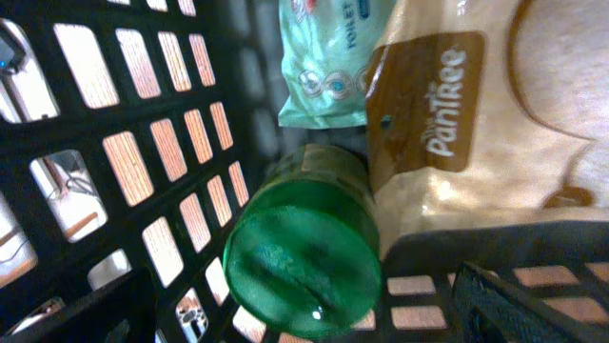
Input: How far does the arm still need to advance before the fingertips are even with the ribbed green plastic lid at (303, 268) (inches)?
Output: 0.7 inches
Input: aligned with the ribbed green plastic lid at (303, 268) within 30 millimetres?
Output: yes
